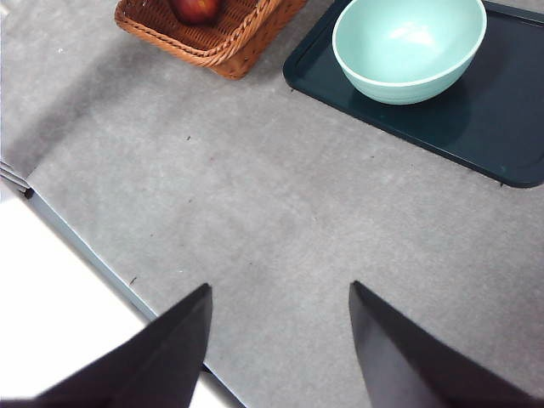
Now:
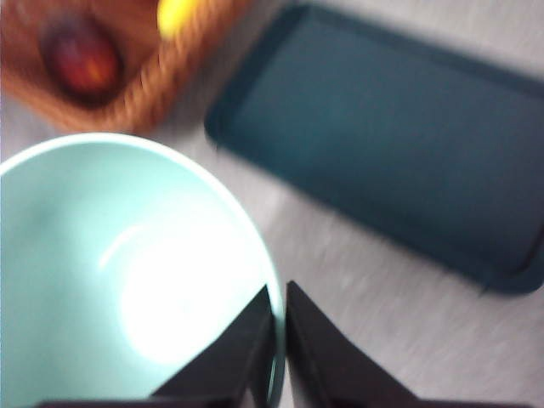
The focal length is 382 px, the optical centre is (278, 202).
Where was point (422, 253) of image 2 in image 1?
[451, 154]
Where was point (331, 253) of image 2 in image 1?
[376, 157]
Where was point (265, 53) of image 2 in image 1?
[334, 19]
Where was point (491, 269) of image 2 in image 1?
[509, 164]
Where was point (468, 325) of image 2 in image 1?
[487, 206]
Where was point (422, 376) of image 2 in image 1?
[445, 242]
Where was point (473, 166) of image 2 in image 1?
[499, 91]
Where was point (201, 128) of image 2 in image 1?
[279, 76]
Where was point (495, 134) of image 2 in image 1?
[519, 68]
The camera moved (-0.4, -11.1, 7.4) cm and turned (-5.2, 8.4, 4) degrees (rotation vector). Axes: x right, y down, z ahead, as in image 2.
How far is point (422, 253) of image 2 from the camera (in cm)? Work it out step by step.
Match in image 1: (451, 154)
Lens distortion: small
With the camera's turn undone = (451, 154) rotated by (5.2, -8.4, -4) degrees = (385, 112)
Disparity in y = 112 - 253 = -141 px
Pixels from centre = 112 - 202 = -90 px
Depth = (focal length · move down - pixels from centre · move ahead) / disparity = (382 · (-11.1) - (-90) · 7.4) / (-141) = (-4240.2 - (-666)) / (-141) = -3574.2 / (-141) = 25.3 cm
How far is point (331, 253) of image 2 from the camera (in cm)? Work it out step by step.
Match in image 1: (376, 157)
Lens distortion: small
With the camera's turn undone = (376, 157) rotated by (5.2, -8.4, -4) degrees = (315, 118)
Disparity in y = 118 - 253 = -135 px
Pixels from centre = 118 - 202 = -84 px
Depth = (focal length · move down - pixels from centre · move ahead) / disparity = (382 · (-11.1) - (-84) · 7.4) / (-135) = (-4240.2 - (-621.6)) / (-135) = -3618.6 / (-135) = 26.8 cm
